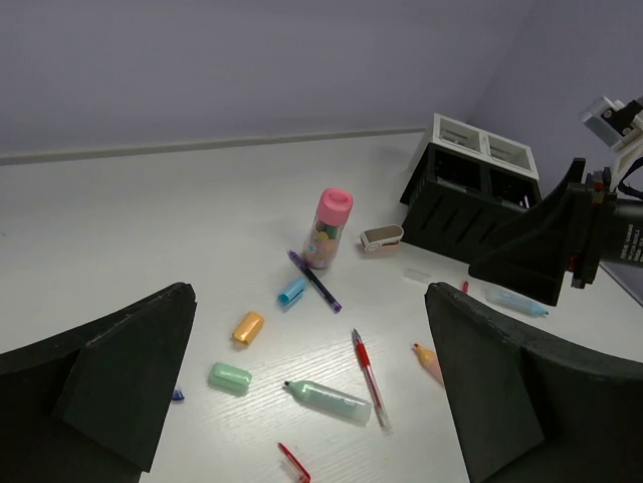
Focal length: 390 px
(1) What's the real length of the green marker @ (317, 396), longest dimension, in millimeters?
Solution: 101mm
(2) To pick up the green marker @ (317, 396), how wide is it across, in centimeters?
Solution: 2.6cm
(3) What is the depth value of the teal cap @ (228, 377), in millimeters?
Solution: 420mm
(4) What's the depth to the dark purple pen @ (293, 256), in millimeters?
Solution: 566mm
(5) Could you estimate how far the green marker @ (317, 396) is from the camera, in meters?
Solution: 0.435m
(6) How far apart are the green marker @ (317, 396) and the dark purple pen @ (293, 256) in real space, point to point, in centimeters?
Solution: 20.5cm
